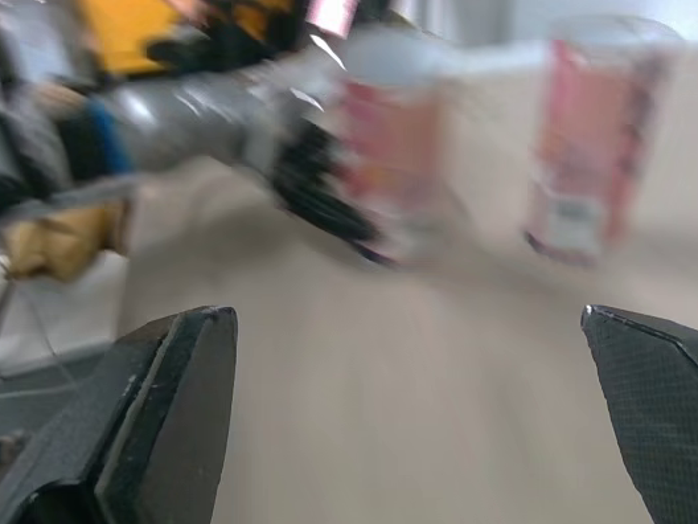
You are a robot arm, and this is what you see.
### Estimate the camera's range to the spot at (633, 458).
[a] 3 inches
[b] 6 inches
a

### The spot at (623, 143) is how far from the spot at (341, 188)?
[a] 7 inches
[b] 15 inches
a

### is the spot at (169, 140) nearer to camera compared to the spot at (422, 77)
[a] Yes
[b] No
b

